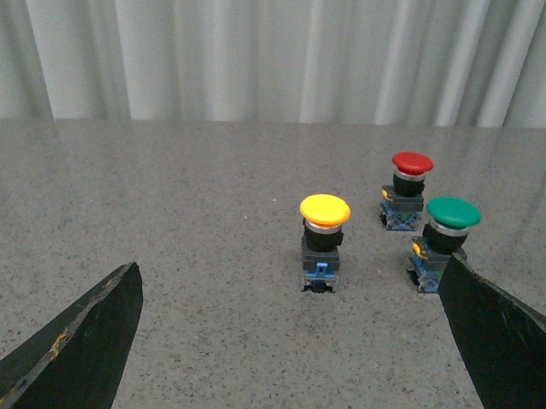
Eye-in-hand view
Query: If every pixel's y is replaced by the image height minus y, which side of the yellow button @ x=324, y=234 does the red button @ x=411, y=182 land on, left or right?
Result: Right.
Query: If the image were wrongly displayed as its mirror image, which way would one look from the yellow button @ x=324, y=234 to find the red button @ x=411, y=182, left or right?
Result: Left.
